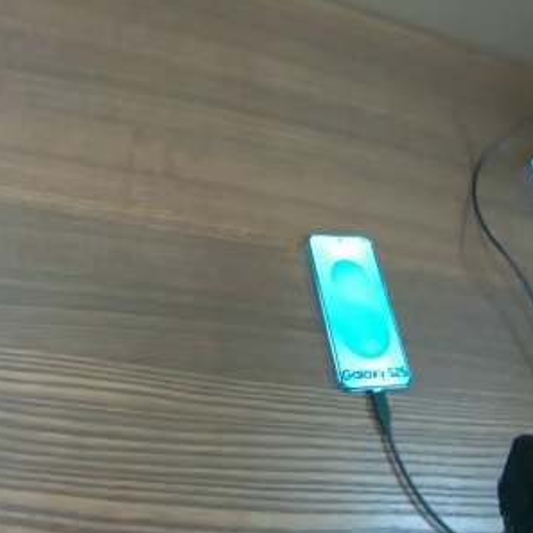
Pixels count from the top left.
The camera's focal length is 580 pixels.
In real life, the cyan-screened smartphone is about 14.2 cm long.
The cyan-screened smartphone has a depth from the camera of 48.6 cm.
